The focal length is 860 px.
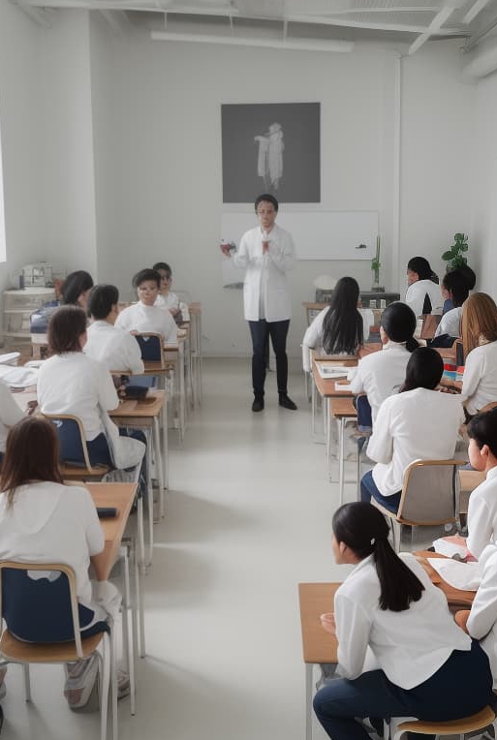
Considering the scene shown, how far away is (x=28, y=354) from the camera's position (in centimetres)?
763

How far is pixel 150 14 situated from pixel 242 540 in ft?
23.9

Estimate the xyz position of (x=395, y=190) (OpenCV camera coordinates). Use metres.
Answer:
(1.79, -2.18, 10.43)

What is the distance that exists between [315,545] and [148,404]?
121 cm

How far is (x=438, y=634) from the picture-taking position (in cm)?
234

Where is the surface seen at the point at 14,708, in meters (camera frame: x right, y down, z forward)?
(-0.86, 1.24, 3.12)

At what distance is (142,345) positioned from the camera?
6.10 m

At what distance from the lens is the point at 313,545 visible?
4.68m

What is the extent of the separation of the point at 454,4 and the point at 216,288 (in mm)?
4513

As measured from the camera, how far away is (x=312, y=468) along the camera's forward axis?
6136 mm

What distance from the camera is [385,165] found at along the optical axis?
10.4 meters

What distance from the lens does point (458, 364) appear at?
6033 millimetres

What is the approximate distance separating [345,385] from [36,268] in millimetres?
3783

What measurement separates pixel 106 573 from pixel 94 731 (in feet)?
2.11

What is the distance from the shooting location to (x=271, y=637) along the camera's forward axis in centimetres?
365

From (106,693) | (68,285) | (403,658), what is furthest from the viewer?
(68,285)

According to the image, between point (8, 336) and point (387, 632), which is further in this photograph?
point (8, 336)

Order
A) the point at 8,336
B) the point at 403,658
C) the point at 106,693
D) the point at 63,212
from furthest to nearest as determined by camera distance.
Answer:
1. the point at 63,212
2. the point at 8,336
3. the point at 106,693
4. the point at 403,658

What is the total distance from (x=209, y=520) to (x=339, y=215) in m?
6.23

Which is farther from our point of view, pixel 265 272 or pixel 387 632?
pixel 265 272

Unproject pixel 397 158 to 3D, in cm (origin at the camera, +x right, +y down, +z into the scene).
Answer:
(180, -255, 1037)

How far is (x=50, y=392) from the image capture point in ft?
14.0

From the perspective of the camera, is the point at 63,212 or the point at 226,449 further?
the point at 63,212
